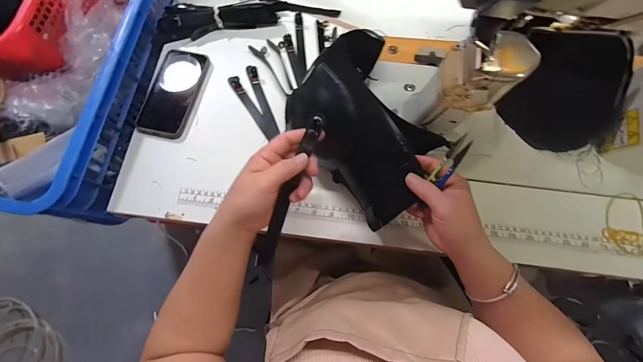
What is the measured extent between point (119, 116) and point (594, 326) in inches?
60.10

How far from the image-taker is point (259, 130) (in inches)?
18.59

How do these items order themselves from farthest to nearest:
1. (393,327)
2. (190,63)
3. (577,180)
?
(190,63), (577,180), (393,327)

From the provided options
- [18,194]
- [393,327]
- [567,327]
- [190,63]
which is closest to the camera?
[393,327]

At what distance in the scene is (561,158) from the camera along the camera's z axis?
0.44 metres

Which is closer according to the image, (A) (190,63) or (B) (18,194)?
(B) (18,194)

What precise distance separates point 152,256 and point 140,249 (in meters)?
0.06

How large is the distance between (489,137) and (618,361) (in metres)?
1.15

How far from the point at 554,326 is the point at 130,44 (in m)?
0.71

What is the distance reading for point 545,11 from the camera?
20.3 centimetres

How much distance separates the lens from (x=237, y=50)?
50.7cm

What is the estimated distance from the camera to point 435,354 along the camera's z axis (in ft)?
0.81

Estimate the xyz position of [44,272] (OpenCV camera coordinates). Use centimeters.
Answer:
(-99.1, 32.7, 105.3)

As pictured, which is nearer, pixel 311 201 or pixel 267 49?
pixel 311 201

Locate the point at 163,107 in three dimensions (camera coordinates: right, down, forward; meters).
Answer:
(-0.252, -0.118, 0.471)

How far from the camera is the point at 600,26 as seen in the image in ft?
0.69

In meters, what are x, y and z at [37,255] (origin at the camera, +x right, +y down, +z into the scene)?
(-1.018, 0.266, 1.056)

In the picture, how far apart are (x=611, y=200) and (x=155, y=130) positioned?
2.261ft

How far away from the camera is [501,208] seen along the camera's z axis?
19.86 inches

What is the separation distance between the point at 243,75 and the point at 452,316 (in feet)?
1.49

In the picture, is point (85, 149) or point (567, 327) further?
point (85, 149)

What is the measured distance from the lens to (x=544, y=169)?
0.45 meters

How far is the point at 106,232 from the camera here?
111.0cm
